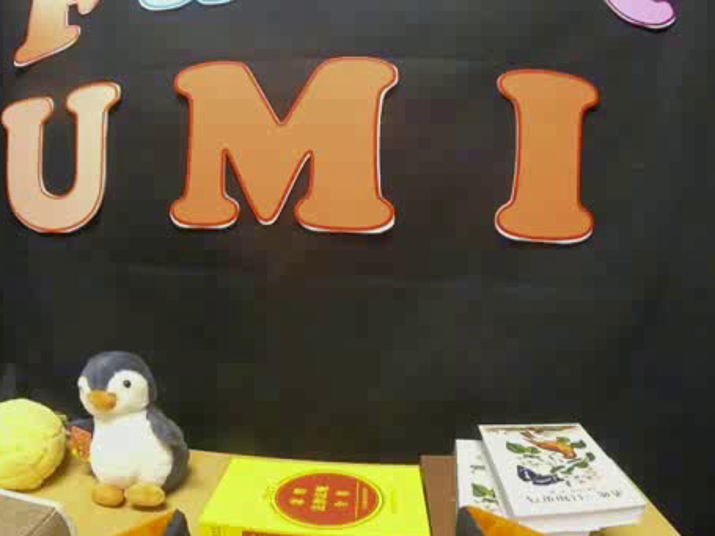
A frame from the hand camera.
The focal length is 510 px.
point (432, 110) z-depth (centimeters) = 75
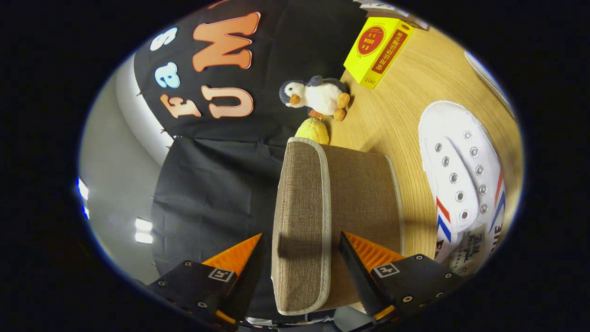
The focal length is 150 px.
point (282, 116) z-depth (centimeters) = 85
